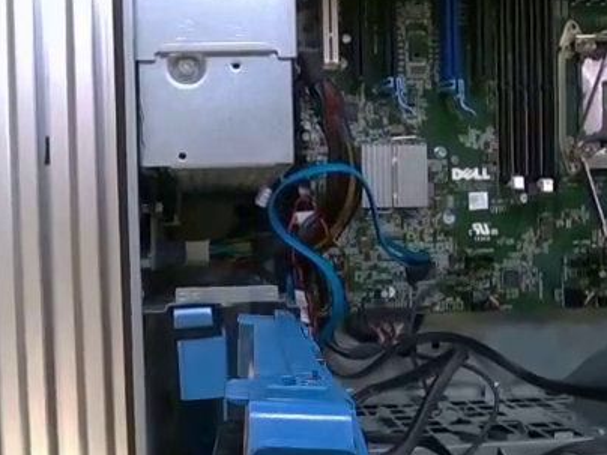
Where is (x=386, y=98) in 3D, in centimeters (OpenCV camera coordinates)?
(5.4, -8.5, 40.6)

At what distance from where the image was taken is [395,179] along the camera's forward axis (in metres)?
0.400

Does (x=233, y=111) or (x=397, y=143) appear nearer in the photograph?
(x=233, y=111)

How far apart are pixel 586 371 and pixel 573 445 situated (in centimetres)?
8.1

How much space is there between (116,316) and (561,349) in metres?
0.313

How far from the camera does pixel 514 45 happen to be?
0.423 m

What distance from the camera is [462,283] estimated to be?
41.6 cm

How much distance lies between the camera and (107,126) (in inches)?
15.28

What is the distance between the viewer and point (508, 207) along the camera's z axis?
0.422m

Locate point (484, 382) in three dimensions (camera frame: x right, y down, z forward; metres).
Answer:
(0.126, 0.109, 0.426)

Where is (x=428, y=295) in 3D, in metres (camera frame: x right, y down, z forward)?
(0.083, 0.046, 0.411)

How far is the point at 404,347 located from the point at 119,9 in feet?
0.901

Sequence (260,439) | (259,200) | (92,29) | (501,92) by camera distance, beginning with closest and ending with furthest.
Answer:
(260,439) → (259,200) → (92,29) → (501,92)

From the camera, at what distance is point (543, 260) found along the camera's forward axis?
0.428 meters

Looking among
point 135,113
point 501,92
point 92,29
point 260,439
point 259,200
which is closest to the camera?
point 260,439

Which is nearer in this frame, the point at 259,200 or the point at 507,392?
the point at 259,200

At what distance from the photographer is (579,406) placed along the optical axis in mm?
379

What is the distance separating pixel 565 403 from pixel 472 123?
195 millimetres

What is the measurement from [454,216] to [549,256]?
77mm

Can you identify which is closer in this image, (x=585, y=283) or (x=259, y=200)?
(x=259, y=200)

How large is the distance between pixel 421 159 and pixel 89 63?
22.8 centimetres

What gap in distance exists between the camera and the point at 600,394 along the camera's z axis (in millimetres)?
354

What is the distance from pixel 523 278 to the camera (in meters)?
0.425
